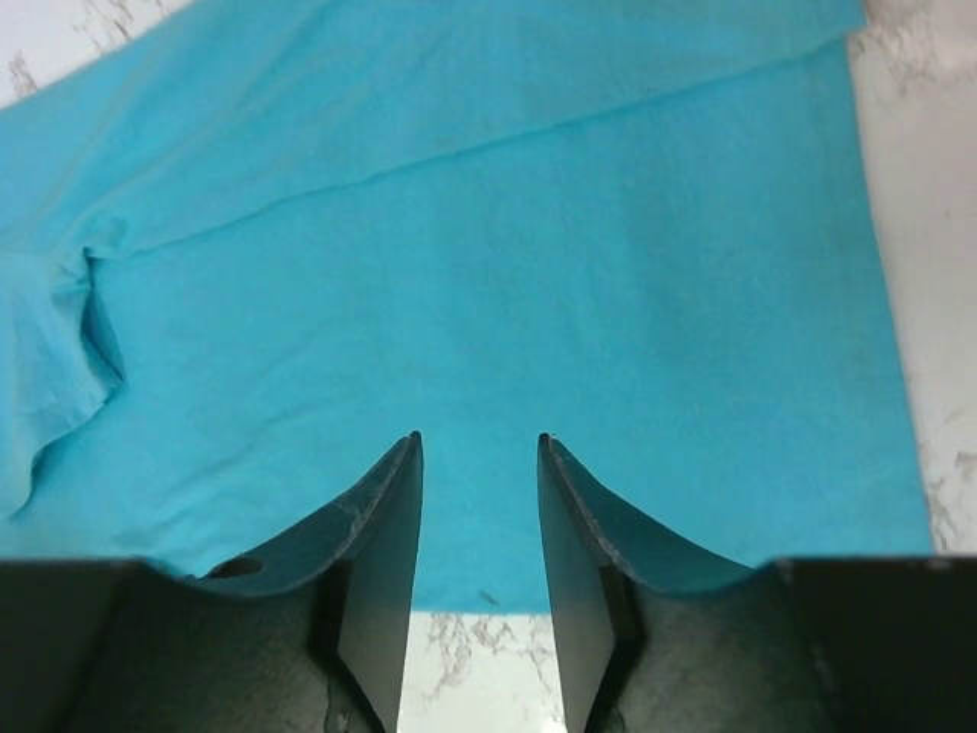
How far laterally do the gripper fingers have to travel to be aligned with the teal cloth @ column 327, row 228?
(A) right 3 inches
(B) left 3 inches
B
How much distance separates the camera from the teal cloth @ column 327, row 228?
(A) 6 inches
(B) 11 inches
B
